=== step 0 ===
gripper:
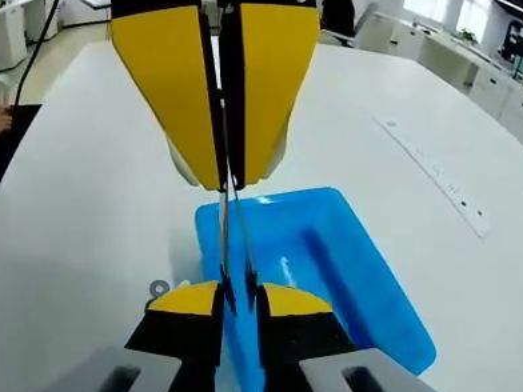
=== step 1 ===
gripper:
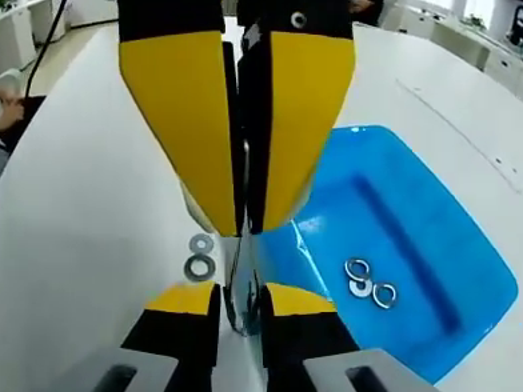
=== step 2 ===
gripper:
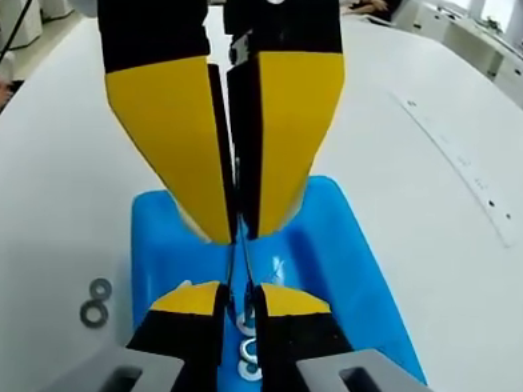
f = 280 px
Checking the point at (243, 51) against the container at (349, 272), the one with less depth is the point at (243, 51).
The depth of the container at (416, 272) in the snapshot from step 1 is 175 millimetres.
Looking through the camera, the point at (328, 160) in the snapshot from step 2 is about 268 millimetres away.
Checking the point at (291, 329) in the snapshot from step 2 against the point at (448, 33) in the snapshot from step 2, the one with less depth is the point at (291, 329) in the snapshot from step 2.
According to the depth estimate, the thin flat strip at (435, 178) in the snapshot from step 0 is 371 millimetres from the camera.
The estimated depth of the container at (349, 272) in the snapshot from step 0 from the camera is 222 millimetres.
